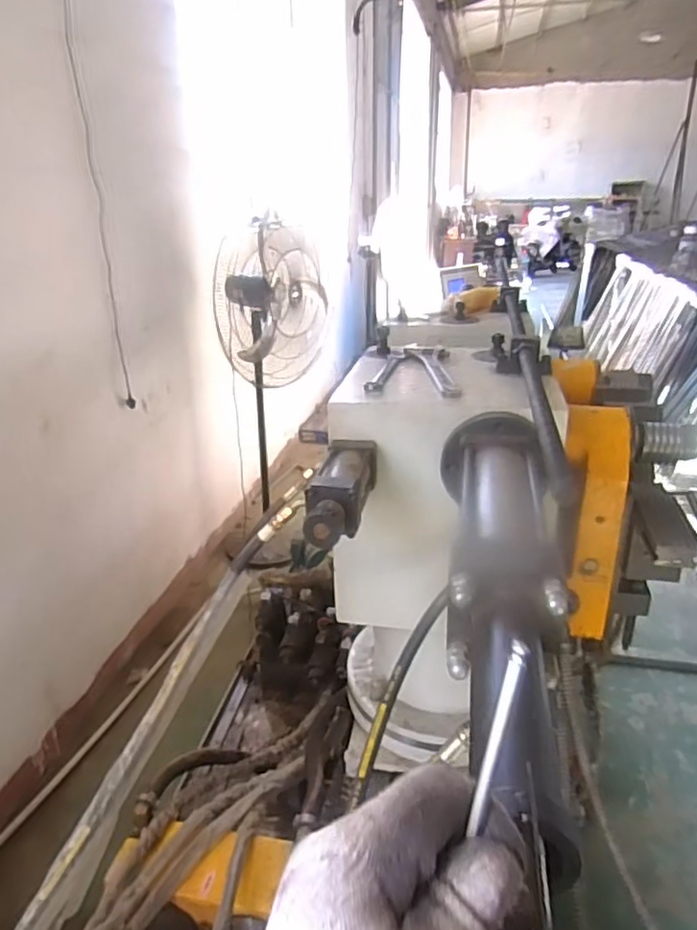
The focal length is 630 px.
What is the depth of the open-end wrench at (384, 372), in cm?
107.9
